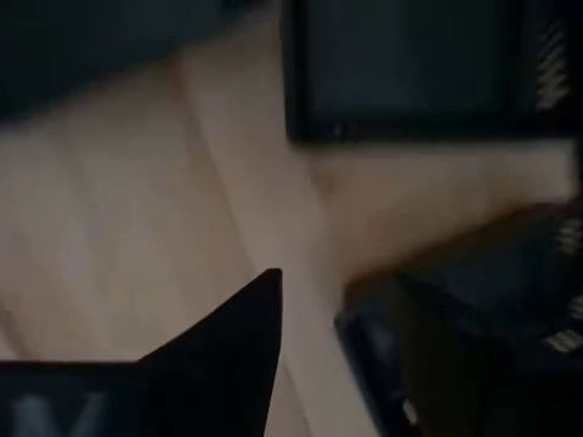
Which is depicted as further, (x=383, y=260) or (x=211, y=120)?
(x=383, y=260)

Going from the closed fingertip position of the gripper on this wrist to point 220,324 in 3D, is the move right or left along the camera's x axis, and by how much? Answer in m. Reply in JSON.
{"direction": "left", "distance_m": 0.027}

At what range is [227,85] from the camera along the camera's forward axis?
20.5 cm

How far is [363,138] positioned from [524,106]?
0.09 m

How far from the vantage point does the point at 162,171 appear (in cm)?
20.9

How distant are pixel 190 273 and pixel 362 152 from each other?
11.8 centimetres

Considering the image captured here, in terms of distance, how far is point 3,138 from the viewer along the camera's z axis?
0.20 meters

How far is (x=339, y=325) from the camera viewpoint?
0.23 metres

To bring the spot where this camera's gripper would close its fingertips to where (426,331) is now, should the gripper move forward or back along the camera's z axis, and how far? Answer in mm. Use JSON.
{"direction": "back", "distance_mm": 29}

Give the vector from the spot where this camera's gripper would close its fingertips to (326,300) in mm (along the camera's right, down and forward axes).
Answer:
(7, 29, 126)

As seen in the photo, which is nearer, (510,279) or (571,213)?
(571,213)

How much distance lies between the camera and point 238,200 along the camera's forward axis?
217mm

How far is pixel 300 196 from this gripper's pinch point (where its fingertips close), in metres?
0.12

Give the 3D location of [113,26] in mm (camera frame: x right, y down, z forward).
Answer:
(-86, -93, 192)

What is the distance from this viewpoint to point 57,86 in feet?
0.64

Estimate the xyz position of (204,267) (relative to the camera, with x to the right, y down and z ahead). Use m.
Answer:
(-0.048, 0.028, 0.221)

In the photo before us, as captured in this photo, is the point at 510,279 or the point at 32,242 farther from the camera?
the point at 510,279

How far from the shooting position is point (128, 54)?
19.6 centimetres

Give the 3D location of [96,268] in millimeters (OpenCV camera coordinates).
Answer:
(-104, 27, 213)

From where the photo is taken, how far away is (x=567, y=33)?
19.6 cm

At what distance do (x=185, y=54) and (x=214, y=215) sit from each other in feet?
0.27

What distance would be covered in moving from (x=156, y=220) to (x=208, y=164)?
41mm

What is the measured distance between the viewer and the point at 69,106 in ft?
0.65

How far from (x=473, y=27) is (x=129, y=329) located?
0.836 ft

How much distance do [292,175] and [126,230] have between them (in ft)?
0.30
